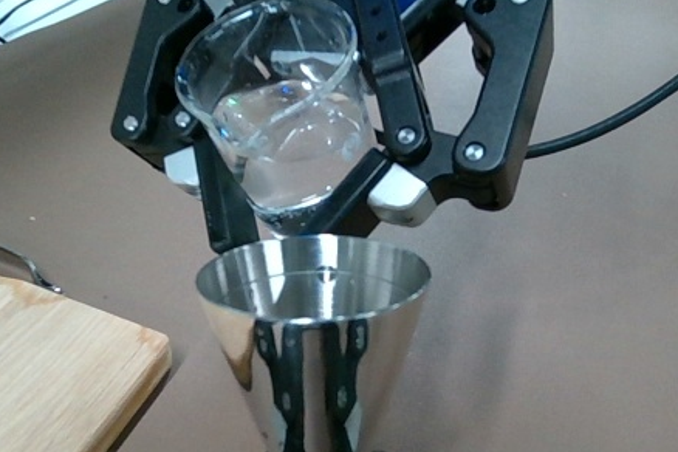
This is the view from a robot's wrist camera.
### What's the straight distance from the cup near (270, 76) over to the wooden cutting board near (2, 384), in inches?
The distance of the cup near (270, 76) from the wooden cutting board near (2, 384) is about 6.5 inches.

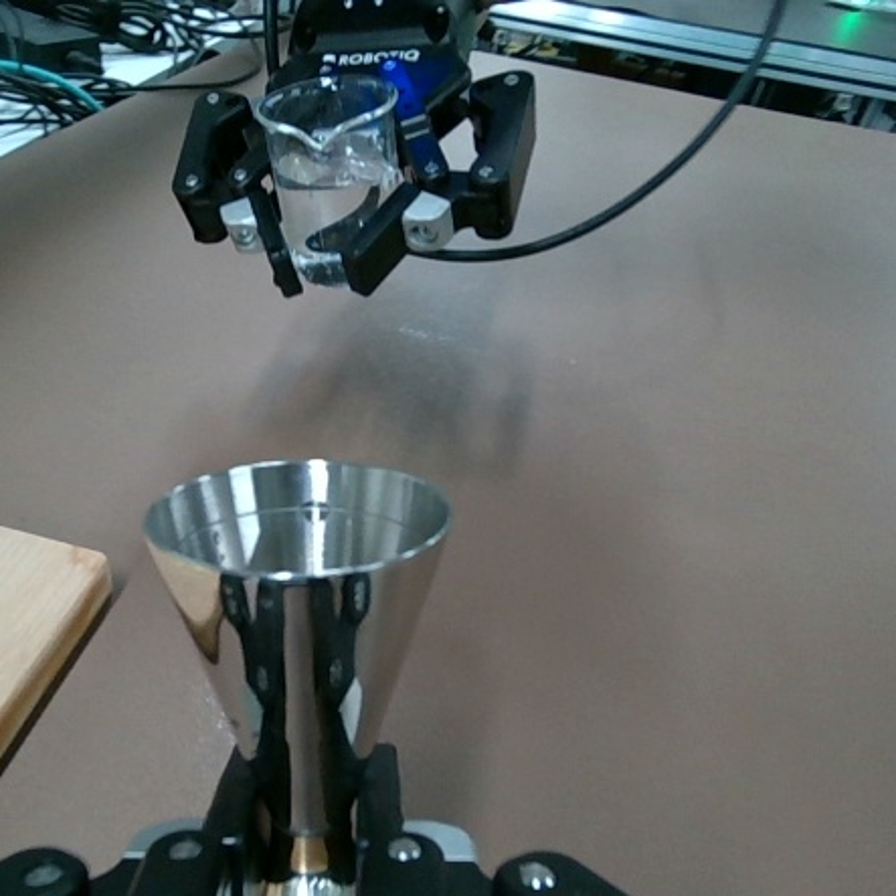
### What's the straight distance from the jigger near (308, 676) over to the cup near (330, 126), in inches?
The distance of the jigger near (308, 676) from the cup near (330, 126) is about 8.7 inches.

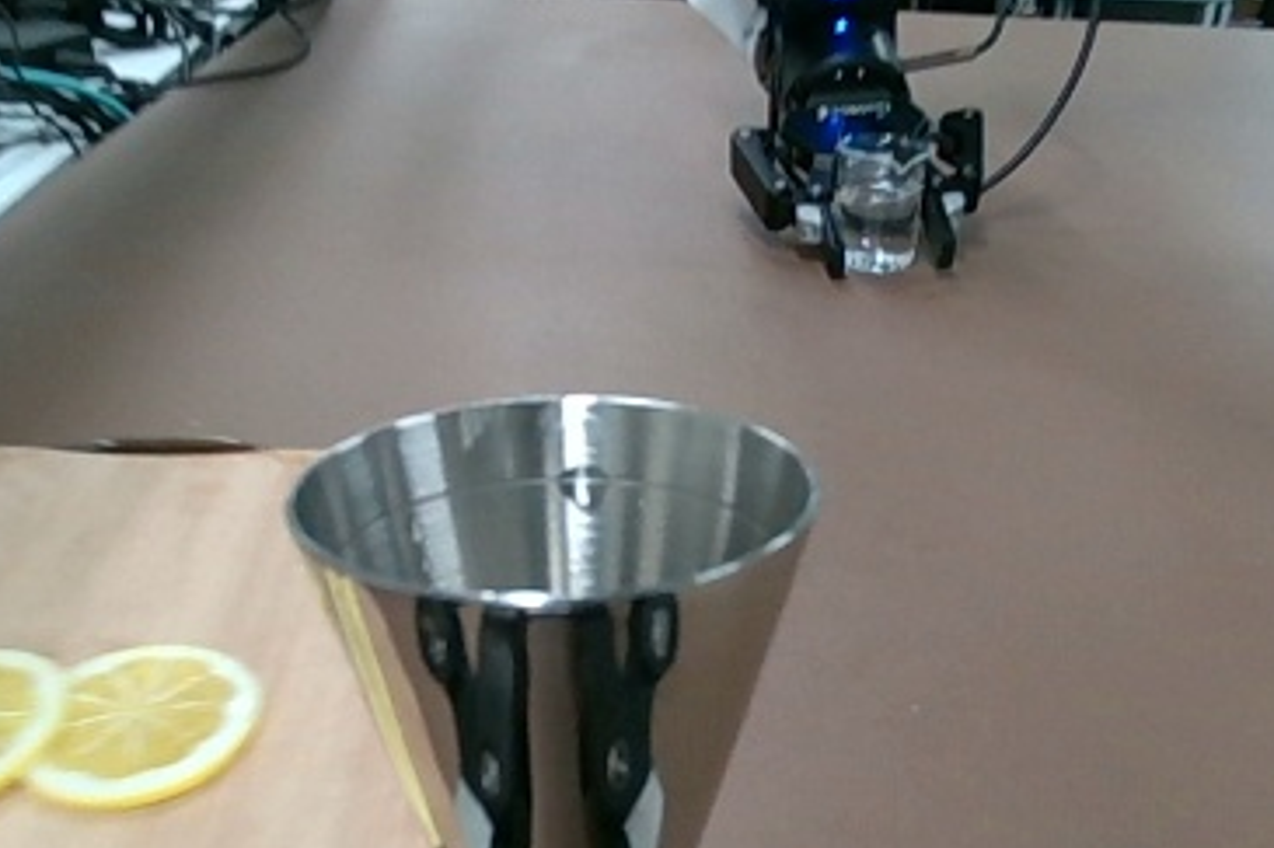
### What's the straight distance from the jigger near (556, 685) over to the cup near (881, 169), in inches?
The distance of the jigger near (556, 685) from the cup near (881, 169) is about 23.2 inches.

